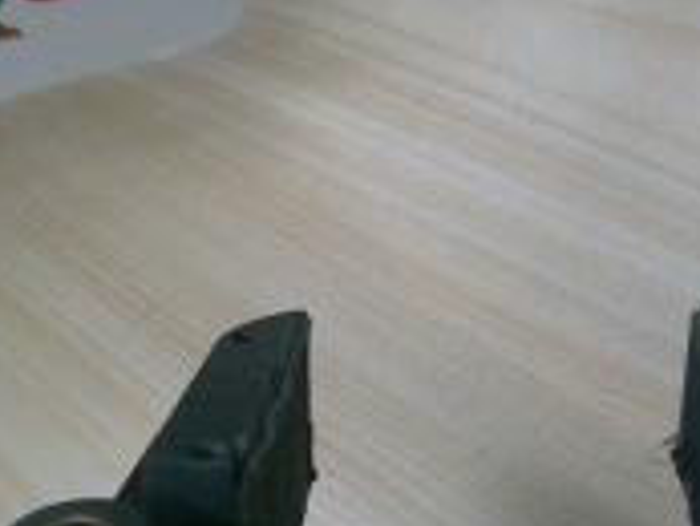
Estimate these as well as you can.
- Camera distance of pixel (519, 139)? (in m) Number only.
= 0.172
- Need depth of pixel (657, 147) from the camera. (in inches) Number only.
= 6.3
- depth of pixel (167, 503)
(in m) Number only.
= 0.070
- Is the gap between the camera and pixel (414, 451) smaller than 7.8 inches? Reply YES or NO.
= YES
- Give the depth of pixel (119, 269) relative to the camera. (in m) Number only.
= 0.200
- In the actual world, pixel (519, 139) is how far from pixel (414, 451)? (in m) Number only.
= 0.064
